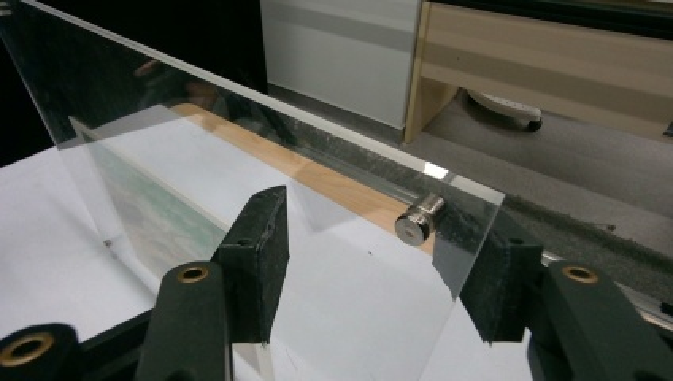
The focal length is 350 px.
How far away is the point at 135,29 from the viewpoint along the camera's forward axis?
1.04 metres

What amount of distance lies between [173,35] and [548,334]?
1.34 meters

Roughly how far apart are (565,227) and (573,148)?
0.53 meters

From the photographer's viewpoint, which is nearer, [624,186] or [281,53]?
[624,186]

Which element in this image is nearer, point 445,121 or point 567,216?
point 567,216

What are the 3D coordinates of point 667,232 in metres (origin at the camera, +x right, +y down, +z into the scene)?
(1.120, 0.144, 1.159)

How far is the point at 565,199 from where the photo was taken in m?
1.29

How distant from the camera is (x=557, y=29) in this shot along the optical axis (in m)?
1.01

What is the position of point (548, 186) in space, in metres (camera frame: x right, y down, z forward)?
(0.827, -0.014, 1.336)

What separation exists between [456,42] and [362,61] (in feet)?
1.27

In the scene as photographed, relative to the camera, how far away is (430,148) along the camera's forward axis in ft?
5.03

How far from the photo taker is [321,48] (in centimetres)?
151.3

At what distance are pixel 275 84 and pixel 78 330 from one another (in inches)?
65.86

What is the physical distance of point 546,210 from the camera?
1247 mm

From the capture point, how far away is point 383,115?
1529 millimetres

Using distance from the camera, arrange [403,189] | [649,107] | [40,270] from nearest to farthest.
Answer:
[403,189]
[40,270]
[649,107]

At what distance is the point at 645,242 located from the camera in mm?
1131

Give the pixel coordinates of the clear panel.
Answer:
(238, 159)
